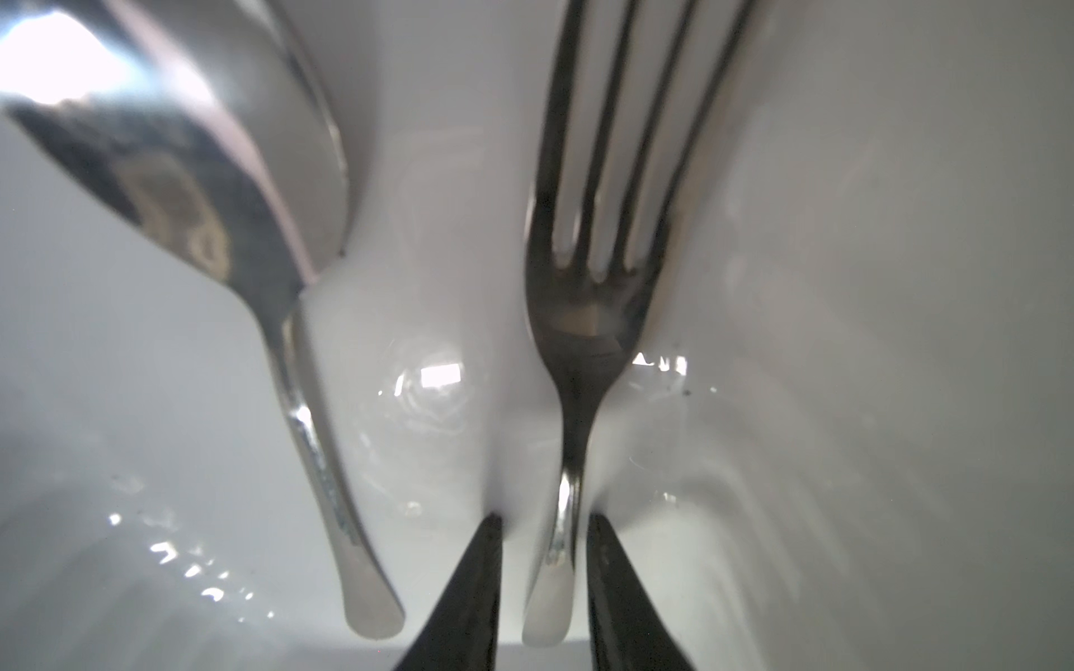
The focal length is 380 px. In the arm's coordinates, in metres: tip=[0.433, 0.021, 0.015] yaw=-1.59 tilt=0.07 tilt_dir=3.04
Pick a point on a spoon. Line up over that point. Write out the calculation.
Spoon: pixel (233, 202)
Spot straight below the gripper: (538, 536)
Error right in the image ≈ -0.041 m
Error up in the image ≈ 0.079 m
Image right, in the arm's axes = (cos(yaw), sin(yaw)) = (cos(-1.59), sin(-1.59)) = (-0.019, -1.000)
Image up, in the arm's axes = (-sin(yaw), cos(yaw)) = (1.000, -0.019)
Move = error right · image right + error up · image up = -0.041 · (-0.019, -1.000) + 0.079 · (1.000, -0.019) = (0.080, 0.039) m
Target = tip + move = (0.433, 0.021) + (0.080, 0.039) = (0.513, 0.060) m
Length of the move = √(0.080² + 0.039²) = 0.089 m
Lined up to begin with (within 0.02 m)? 0.089 ≥ 0.02, so no
